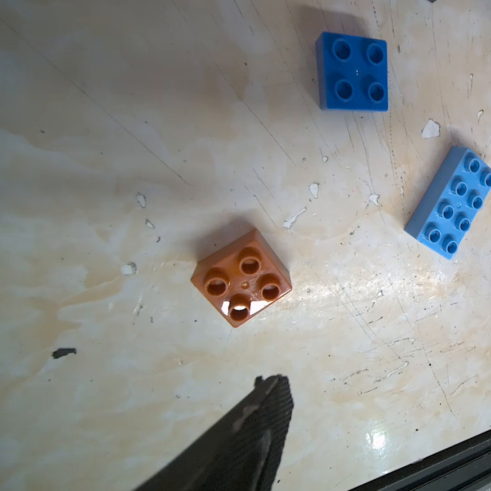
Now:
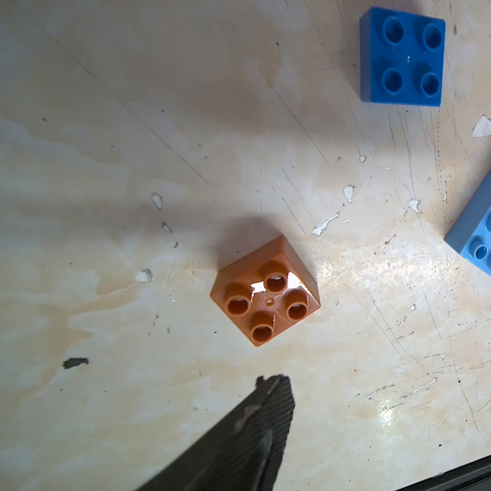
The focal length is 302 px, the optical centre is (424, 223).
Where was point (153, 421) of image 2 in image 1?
[137, 410]
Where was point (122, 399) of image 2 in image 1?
[107, 389]
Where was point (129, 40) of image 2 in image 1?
[117, 63]
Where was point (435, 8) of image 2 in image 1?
[380, 31]
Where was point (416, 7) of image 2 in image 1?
[363, 31]
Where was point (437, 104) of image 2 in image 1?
[385, 109]
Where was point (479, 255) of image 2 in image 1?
[433, 238]
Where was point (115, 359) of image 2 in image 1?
[101, 349]
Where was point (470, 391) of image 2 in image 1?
[442, 374]
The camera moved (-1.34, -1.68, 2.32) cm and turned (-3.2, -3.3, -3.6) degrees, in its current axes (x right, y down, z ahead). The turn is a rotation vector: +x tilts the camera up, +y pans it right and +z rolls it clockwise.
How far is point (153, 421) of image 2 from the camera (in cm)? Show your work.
Same point in image 1: (137, 410)
Lens distortion: small, but non-square pixels can throw off triangulation
Depth ≈ 14.3 cm
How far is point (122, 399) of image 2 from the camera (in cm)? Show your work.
Same point in image 1: (107, 389)
Lens distortion: small, but non-square pixels can throw off triangulation
Depth ≈ 13.4 cm
